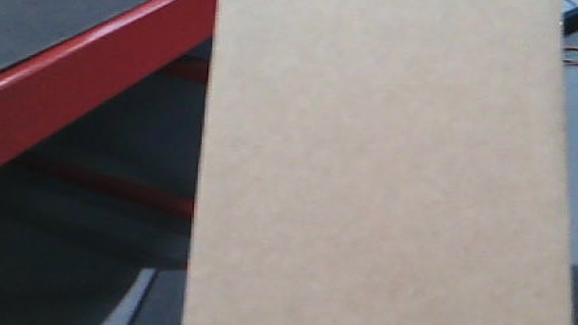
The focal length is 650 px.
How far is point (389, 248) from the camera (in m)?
0.080
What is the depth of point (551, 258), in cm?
8.0
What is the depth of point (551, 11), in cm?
8.8
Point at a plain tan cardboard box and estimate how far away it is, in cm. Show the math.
Location: (378, 321)
Opposite edges: (203, 154), (564, 154)
Size in the image = 564 − 203 = 361 px
Physical size ≈ 4.6 cm
Distance = focal length × physical size / size in the image = 650 × 4.6 / 361 = 8.3 cm
